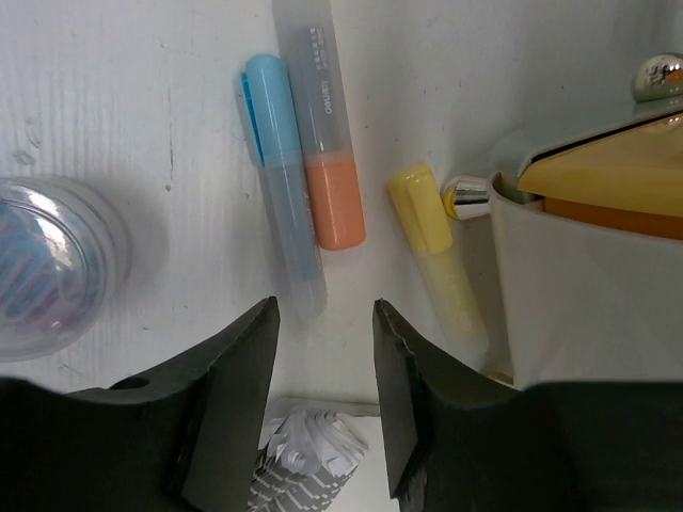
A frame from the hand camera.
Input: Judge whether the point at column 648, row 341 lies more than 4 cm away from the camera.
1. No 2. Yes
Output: 2. Yes
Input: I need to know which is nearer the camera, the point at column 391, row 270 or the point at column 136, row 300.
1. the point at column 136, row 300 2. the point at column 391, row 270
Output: 1. the point at column 136, row 300
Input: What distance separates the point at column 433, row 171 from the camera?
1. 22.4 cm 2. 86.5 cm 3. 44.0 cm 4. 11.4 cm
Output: 1. 22.4 cm
